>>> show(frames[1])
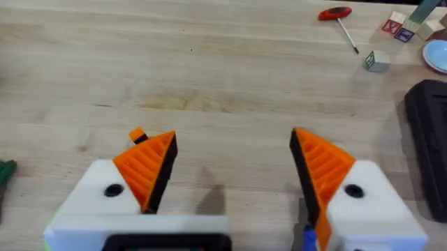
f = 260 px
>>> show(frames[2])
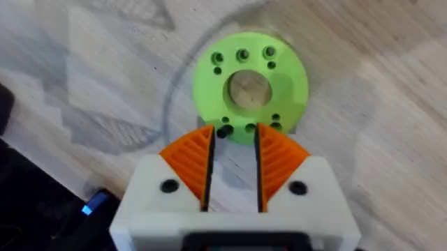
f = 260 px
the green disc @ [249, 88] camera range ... 21 centimetres
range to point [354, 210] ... 24 centimetres
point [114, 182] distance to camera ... 29 centimetres
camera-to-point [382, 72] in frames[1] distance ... 52 centimetres
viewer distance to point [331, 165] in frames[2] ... 22 centimetres
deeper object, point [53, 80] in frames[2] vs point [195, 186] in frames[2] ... point [53, 80] in frames[2]
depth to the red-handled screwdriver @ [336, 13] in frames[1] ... 57 centimetres
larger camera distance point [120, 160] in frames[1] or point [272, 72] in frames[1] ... point [272, 72] in frames[1]
